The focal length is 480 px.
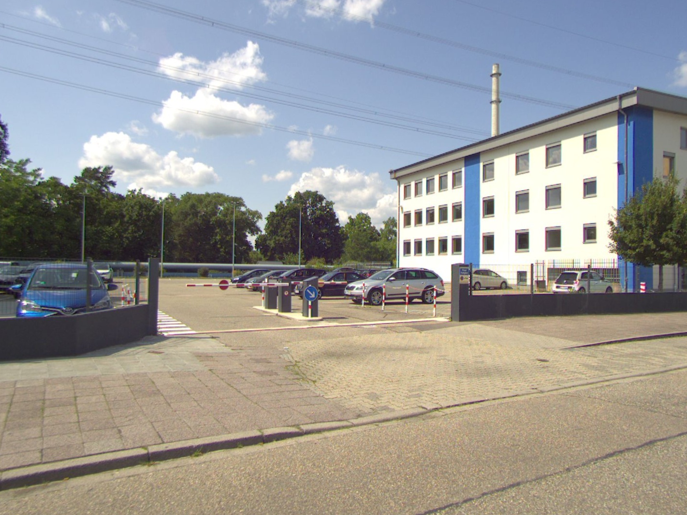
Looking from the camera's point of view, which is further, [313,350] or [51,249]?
[51,249]

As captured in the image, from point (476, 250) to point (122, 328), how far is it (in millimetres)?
37746

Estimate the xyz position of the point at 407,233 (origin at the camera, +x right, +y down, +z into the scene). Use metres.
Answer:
(6.91, -2.47, 52.11)

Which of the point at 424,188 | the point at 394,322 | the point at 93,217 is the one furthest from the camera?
the point at 93,217

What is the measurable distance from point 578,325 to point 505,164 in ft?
97.5

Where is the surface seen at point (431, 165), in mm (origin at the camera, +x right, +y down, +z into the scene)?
(8814, -8929, 48705)

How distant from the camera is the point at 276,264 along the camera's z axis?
245 feet

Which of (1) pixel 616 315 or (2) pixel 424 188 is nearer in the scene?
(1) pixel 616 315

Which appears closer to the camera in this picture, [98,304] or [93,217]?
[98,304]

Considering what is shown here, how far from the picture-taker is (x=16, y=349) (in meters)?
6.67

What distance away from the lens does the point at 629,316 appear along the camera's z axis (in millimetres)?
15364

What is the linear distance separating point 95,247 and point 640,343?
2800 inches

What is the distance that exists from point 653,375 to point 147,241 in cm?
7365

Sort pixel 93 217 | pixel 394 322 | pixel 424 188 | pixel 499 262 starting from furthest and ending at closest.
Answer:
pixel 93 217 > pixel 424 188 > pixel 499 262 > pixel 394 322

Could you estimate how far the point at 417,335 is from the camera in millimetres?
11309

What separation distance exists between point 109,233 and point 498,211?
2264 inches

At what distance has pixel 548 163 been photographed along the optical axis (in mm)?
36980

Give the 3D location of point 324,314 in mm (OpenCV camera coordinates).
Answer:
(-586, 1618, 14126)

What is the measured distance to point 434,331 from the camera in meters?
11.8

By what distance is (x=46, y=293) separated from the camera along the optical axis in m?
8.72

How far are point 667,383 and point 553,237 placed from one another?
33232mm

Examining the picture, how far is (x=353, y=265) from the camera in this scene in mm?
65701

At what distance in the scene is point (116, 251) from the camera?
7033 centimetres
